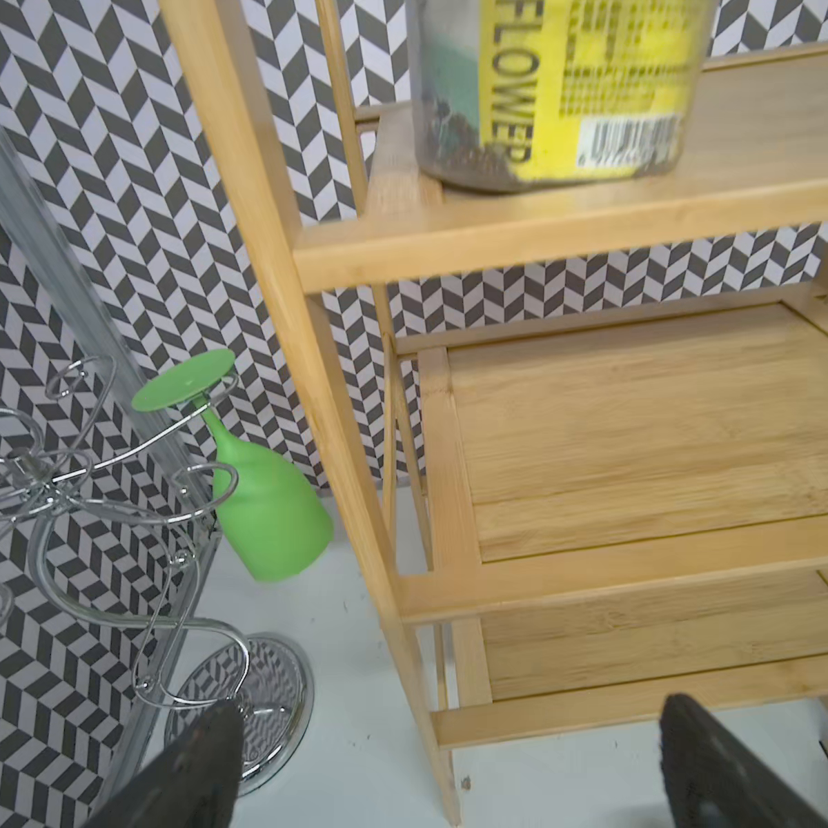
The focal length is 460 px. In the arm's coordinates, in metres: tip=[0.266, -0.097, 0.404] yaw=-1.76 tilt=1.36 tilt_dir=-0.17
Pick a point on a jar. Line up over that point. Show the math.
Jar: at (550, 87)
Where the gripper would land: (446, 822)
Error right in the picture ~ 0.039 m
Error up in the picture ~ 0.095 m
Picture right, in the arm's axes = (cos(yaw), sin(yaw)) = (cos(-1.76), sin(-1.76)) = (-0.188, -0.982)
Picture up, in the arm's axes = (-sin(yaw), cos(yaw)) = (0.982, -0.188)
Move = error right * picture right + error up * picture up = 0.039 * (-0.188, -0.982) + 0.095 * (0.982, -0.188) = (0.086, -0.056) m
Target = tip + move = (0.266, -0.097) + (0.086, -0.056) = (0.352, -0.153) m
Length of the move = sqrt(0.086**2 + (-0.056)**2) = 0.103 m
Already lined up (within 0.02 m)? 0.103 >= 0.02, so no
